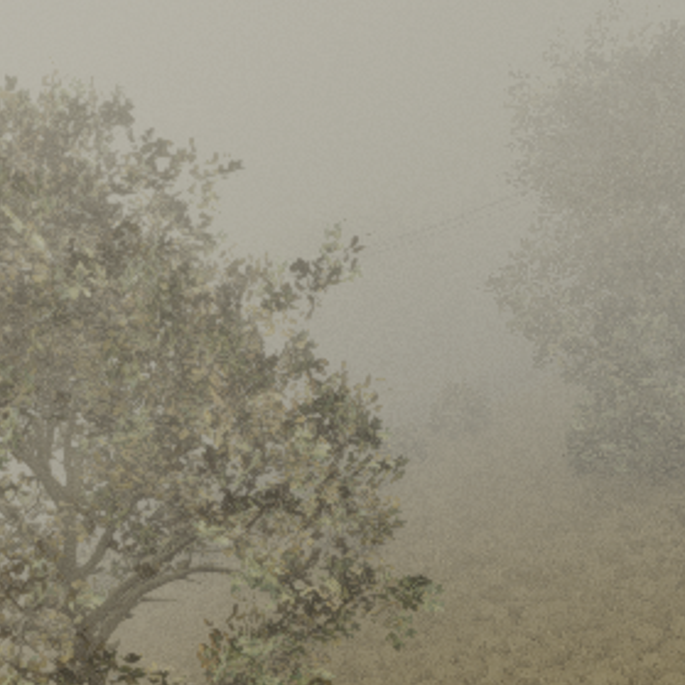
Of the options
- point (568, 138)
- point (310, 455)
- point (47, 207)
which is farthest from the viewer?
point (568, 138)

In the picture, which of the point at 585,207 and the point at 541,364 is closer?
the point at 585,207

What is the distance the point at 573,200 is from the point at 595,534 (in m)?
10.5

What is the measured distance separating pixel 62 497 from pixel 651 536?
18278 mm

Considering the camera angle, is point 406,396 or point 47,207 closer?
point 47,207

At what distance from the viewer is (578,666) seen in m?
18.0

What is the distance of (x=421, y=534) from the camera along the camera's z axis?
28.9 meters

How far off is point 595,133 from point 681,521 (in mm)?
12915

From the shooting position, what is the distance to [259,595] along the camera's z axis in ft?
83.7

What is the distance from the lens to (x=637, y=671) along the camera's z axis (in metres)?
17.5

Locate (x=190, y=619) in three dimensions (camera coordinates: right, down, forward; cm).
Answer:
(-506, 930, 2477)

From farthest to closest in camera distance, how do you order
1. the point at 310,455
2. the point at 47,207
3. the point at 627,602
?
the point at 627,602 > the point at 310,455 > the point at 47,207

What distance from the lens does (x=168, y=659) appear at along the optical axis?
71.7 feet

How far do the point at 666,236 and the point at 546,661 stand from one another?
15.3 meters

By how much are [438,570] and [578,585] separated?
4.01 meters

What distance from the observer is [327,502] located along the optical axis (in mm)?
11639

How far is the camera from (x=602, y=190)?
2891 centimetres

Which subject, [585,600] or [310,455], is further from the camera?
[585,600]

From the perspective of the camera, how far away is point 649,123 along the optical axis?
2704 centimetres

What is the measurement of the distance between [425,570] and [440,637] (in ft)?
12.9

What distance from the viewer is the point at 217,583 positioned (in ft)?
91.2
